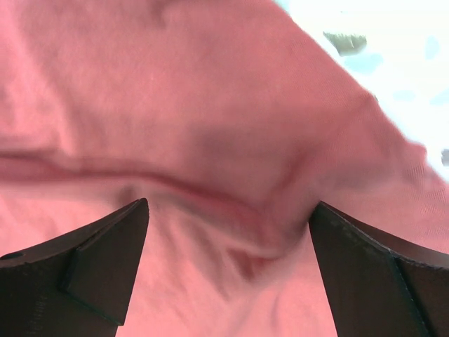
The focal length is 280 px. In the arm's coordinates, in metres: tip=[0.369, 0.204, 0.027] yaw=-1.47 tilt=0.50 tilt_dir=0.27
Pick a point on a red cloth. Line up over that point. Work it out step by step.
Red cloth: at (203, 108)
Where the gripper would land: (229, 194)
Error right in the picture ≈ -0.013 m
Error up in the picture ≈ 0.051 m
Picture right, in the arm's axes = (cos(yaw), sin(yaw)) = (cos(-1.47), sin(-1.47)) = (0.101, -0.995)
Picture up, in the arm's axes = (-sin(yaw), cos(yaw)) = (0.995, 0.101)
Move = error right × picture right + error up × picture up = -0.013 × (0.101, -0.995) + 0.051 × (0.995, 0.101) = (0.049, 0.018) m
Target = tip + move = (0.369, 0.204) + (0.049, 0.018) = (0.418, 0.222) m
Distance to move = √(0.049² + 0.018²) = 0.052 m
Lined up before the move (within 0.02 m)? 0.052 ≥ 0.02, so no
